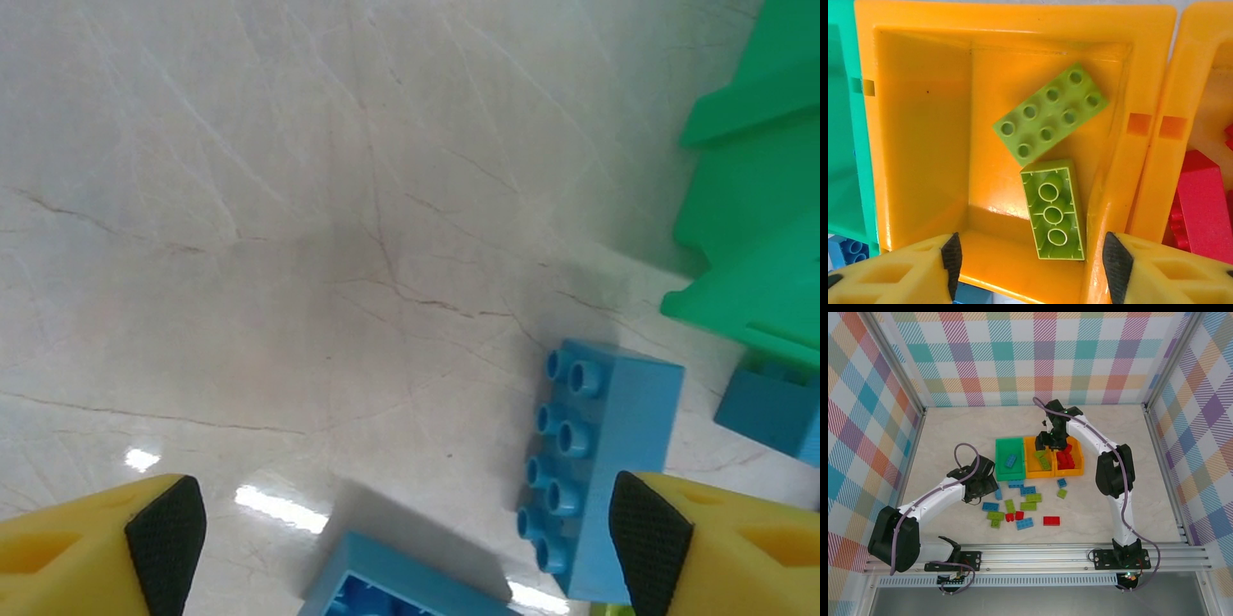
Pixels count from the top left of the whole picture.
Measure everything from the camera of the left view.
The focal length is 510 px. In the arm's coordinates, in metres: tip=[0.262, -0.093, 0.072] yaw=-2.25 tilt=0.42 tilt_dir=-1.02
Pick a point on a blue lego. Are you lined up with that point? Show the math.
Blue lego: at (602, 469)
Going straight down, the gripper lands at: (377, 416)
Offset right in the picture ~ 0.054 m
Offset up in the picture ~ -0.008 m
Picture right, in the arm's axes = (cos(yaw), sin(yaw)) = (cos(-2.25), sin(-2.25)) = (-0.628, -0.778)
Picture up, in the arm's axes = (-sin(yaw), cos(yaw)) = (0.778, -0.628)
Move = offset right * picture right + offset up * picture up = 0.054 * (-0.628, -0.778) + (-0.008) * (0.778, -0.628) = (-0.040, -0.037) m
Goal = tip + move = (0.262, -0.093) + (-0.040, -0.037) = (0.222, -0.130) m
Length of the move = sqrt((-0.040)**2 + (-0.037)**2) = 0.054 m
Lined up (within 0.02 m)? 0.054 >= 0.02, so no
